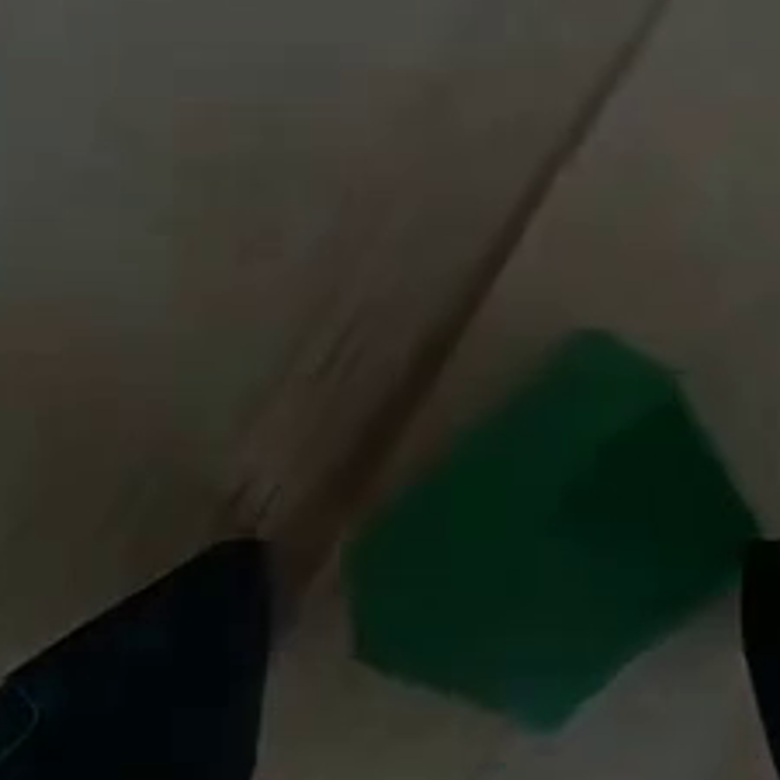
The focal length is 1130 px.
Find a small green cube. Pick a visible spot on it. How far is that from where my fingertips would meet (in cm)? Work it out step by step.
Where the fingertips would meet: at (513, 586), depth ~ 10.9 cm
Small green cube: at (542, 528), depth ~ 10.6 cm
Ahead = object depth - fingertip depth = 10.6 - 10.9 = -0.3 cm
Right of the fingertips ~ 0.2 cm
Down from the fingertips ~ -0.6 cm
Total distance = sqrt(ahead**2 + right**2 + down**2) = sqrt((-0.3)**2 + 0.2**2 + (-0.6)**2) = 0.7 cm
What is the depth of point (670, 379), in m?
0.107
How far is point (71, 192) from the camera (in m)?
0.102
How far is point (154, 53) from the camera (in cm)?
10.0
